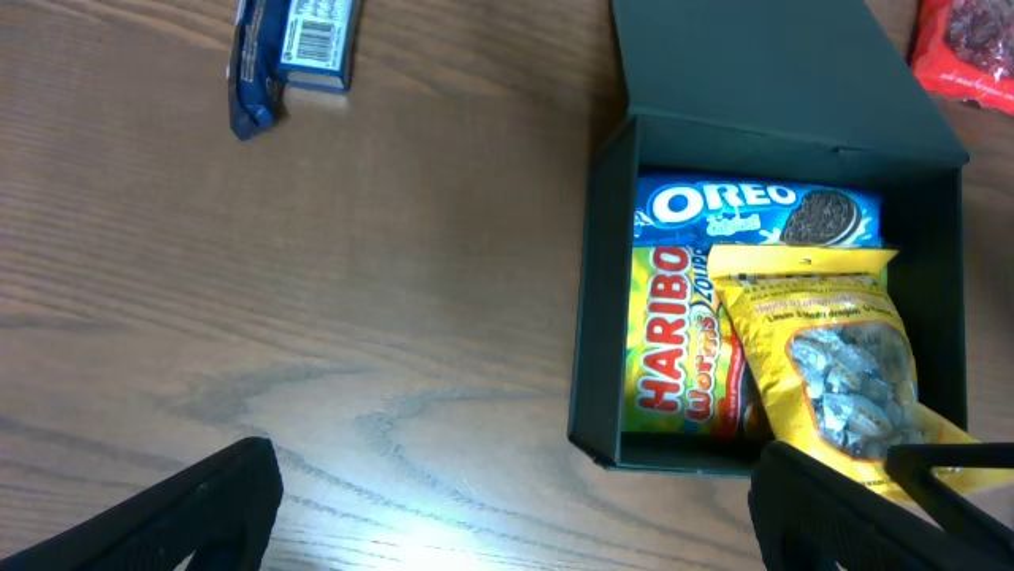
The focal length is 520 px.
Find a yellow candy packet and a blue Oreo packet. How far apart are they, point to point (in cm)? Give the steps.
Yellow candy packet: at (818, 325), depth ≈ 28.9 cm
Blue Oreo packet: at (699, 211), depth ≈ 30.2 cm
Gap across the image ≈ 9.1 cm
Depth gap = 30.2 - 28.9 = 1.3 cm
Total distance = √(gap across the image² + depth gap²) = √(9.1² + 1.3²) = 9.2 cm
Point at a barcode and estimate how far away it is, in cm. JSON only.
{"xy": [314, 48], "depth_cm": 30.9}
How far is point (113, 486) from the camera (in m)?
0.287
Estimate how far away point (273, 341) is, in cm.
30.8
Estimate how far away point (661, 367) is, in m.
0.317
